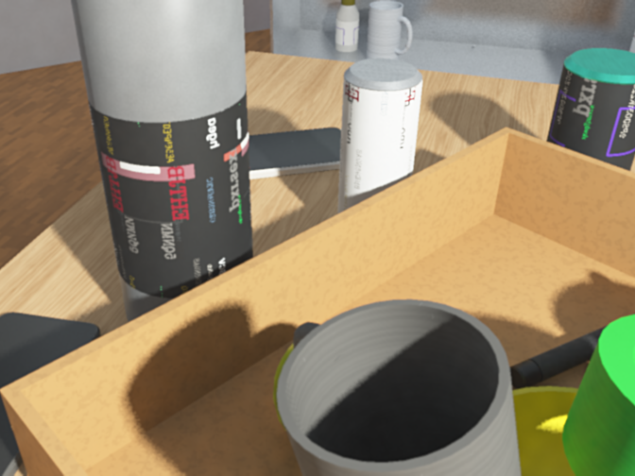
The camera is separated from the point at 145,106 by 34.3 cm.
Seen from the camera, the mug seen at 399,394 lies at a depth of 27.4 cm.
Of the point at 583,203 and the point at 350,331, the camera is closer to the point at 350,331.
